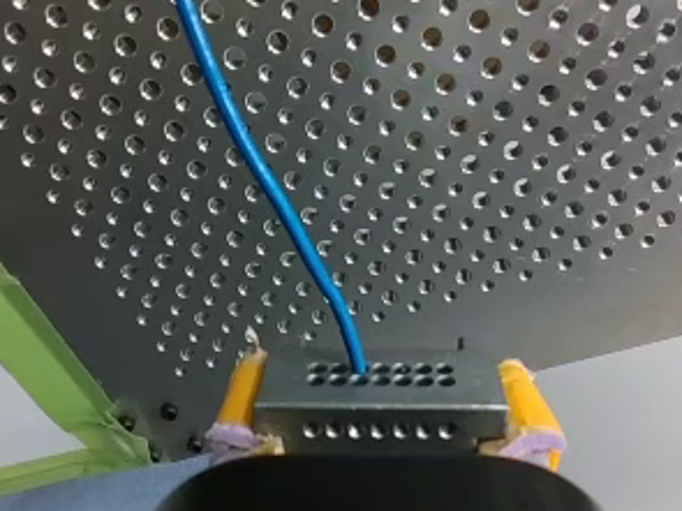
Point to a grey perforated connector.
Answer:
(377, 412)

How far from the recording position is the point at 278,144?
0.317 metres

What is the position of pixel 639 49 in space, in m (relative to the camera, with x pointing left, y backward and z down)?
(-0.121, -0.281, -0.083)

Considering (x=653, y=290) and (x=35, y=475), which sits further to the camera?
(x=35, y=475)

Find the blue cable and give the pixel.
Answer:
(262, 172)

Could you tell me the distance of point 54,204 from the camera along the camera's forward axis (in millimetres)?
336

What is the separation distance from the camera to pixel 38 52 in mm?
295

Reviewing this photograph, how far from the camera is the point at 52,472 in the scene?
1.467 feet

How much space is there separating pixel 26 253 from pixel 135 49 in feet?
0.407

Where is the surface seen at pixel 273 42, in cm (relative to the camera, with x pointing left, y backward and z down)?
(2.7, -29.0, -8.7)

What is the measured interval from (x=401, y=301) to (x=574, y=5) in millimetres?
160

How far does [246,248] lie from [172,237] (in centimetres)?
3.7

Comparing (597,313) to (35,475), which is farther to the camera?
(35,475)

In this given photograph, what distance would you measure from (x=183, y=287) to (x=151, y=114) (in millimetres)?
96

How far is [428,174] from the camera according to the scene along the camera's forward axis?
322mm

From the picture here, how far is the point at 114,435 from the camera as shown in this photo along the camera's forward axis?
0.424 meters

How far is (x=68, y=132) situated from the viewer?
12.38 inches

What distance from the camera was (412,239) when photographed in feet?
1.102

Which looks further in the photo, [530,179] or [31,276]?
[31,276]
